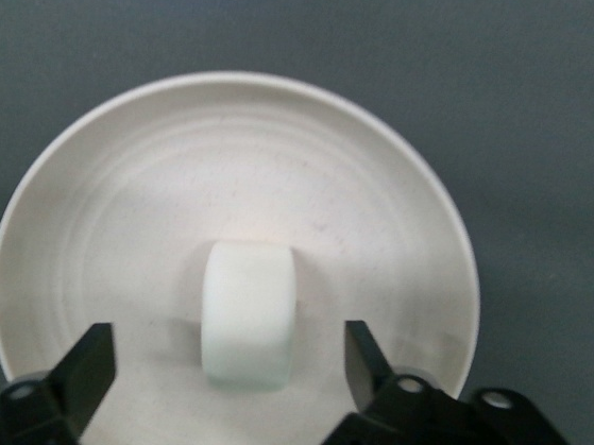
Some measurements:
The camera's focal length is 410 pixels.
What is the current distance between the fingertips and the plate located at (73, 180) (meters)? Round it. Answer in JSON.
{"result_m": 0.10}

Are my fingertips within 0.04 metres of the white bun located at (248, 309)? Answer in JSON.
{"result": true}

